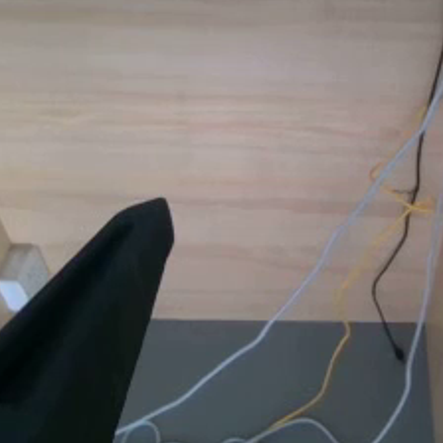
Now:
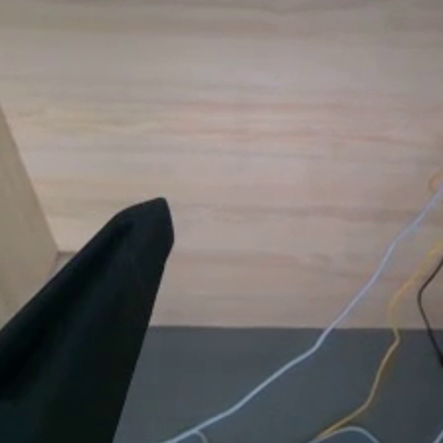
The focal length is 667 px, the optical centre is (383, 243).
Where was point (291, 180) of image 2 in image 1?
[237, 171]
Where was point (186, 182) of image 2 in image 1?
[134, 174]
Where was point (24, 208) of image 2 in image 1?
out of view
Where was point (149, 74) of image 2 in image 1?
[87, 63]
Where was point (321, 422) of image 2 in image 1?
[273, 413]
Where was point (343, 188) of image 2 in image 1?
[289, 179]
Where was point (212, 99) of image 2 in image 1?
[152, 89]
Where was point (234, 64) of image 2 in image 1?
[172, 53]
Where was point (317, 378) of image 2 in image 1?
[271, 370]
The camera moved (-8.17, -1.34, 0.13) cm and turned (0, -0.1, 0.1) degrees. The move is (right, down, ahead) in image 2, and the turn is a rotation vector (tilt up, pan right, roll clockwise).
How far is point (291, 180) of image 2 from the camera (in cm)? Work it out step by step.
In image 1: (237, 171)
Lens distortion: small
With the camera's turn undone = (237, 171) rotated by (0, 0.1, -0.1) degrees = (238, 171)
Disparity in x = 238 - 291 = -53 px
Pixels from centre = 238 - 383 = -145 px
Depth = (focal length · move right - pixels from centre · move ahead) / disparity = (667 · (-8.17) - (-145) · 0.13) / (-53) = (-5449.39 - (-18.85)) / (-53) = -5430.54 / (-53) = 102.5 cm
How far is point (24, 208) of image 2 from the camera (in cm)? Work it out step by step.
In image 1: out of view, so can't triangulate
Estimated depth ≈ 98.6 cm
